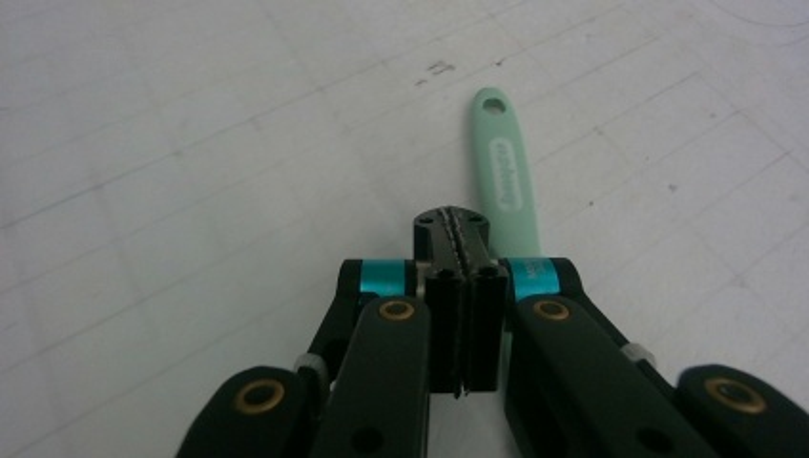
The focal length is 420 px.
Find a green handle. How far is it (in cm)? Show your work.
Pixel: (500, 165)
Endpoints: (478, 177), (527, 169)
Apparent size = √((527 - 478)² + (177 - 169)²) = 50 px
Physical size ≈ 1.6 cm
Depth = focal length · physical size / apparent size = 420 · 1.6 / 50 = 13.4 cm
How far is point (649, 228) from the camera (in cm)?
12.1
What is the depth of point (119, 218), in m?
0.115
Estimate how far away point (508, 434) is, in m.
0.098
